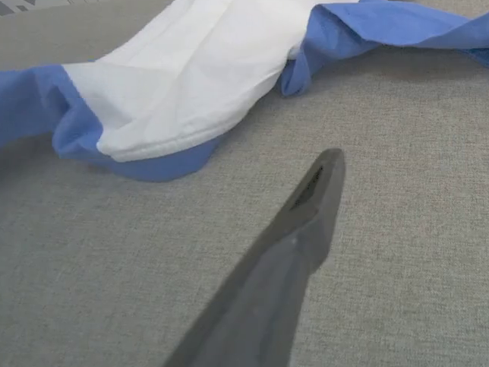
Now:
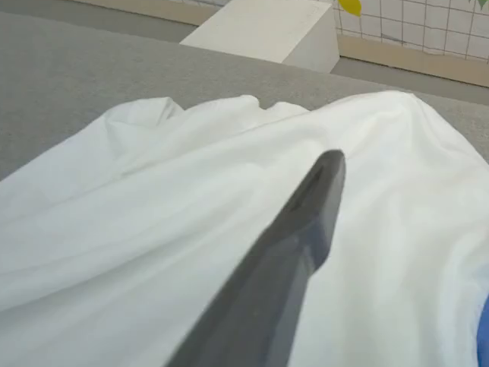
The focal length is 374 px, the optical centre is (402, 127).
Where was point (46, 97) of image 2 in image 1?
[125, 28]
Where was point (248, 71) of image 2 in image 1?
out of view
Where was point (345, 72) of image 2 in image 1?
hidden
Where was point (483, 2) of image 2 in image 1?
out of view
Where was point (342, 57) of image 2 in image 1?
hidden
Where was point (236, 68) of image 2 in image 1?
out of view
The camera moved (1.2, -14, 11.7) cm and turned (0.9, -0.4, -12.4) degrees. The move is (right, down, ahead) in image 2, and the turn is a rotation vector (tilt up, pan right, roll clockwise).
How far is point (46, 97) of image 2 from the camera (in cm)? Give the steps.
In image 1: (125, 28)
Lens distortion: too large to triangulate
Depth ≈ 28.5 cm
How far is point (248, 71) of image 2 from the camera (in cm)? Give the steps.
In image 1: out of view, so can't triangulate
Depth ≈ 32.5 cm
